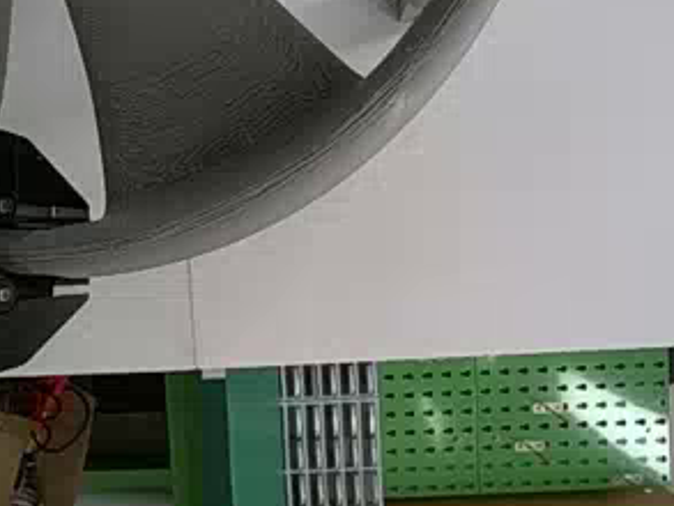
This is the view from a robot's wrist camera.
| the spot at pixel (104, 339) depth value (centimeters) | 40.1 |
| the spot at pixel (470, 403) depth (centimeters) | 131.7 |
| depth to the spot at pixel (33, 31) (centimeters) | 38.8 |
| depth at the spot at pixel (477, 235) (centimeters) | 42.0 |
